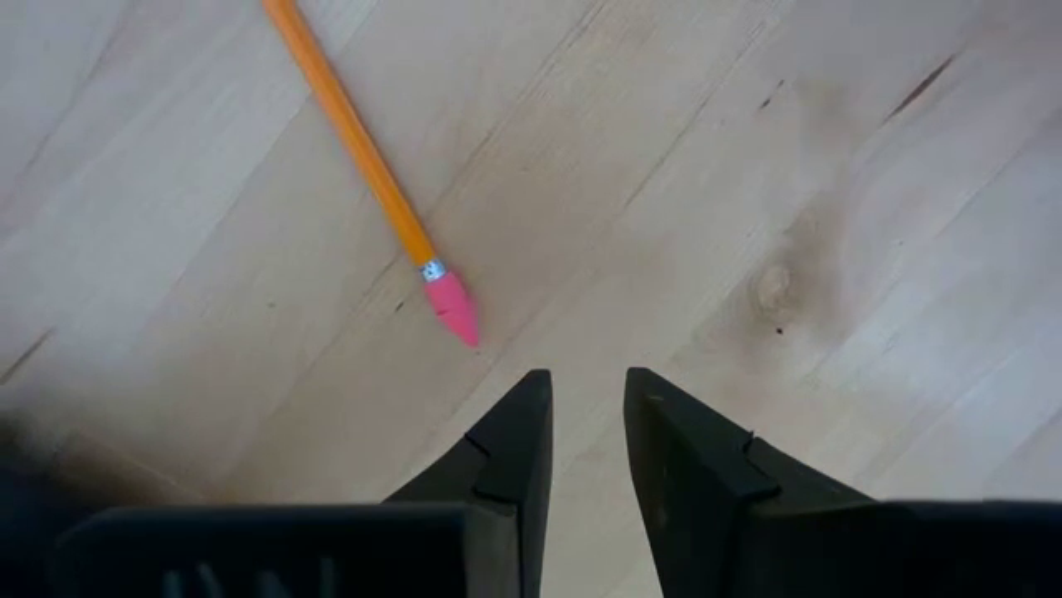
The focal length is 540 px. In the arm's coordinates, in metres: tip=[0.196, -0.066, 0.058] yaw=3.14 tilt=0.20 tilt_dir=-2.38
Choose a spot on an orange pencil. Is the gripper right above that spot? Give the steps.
Orange pencil: pixel (452, 301)
Going straight down, the gripper lands at: (537, 320)
Error right in the image ≈ -0.028 m
Error up in the image ≈ 0.008 m
Image right, in the arm's axes = (cos(yaw), sin(yaw)) = (cos(3.14), sin(3.14)) = (-1.000, 0.002)
Image up, in the arm's axes = (-sin(yaw), cos(yaw)) = (-0.002, -1.000)
Move = error right · image right + error up · image up = -0.028 · (-1.000, 0.002) + 0.008 · (-0.002, -1.000) = (0.028, -0.008) m
Target = tip + move = (0.196, -0.066) + (0.028, -0.008) = (0.224, -0.074) m
Distance to move = √(0.028² + (-0.008)²) = 0.029 m
Lined up (within 0.02 m)? 0.029 ≥ 0.02, so no
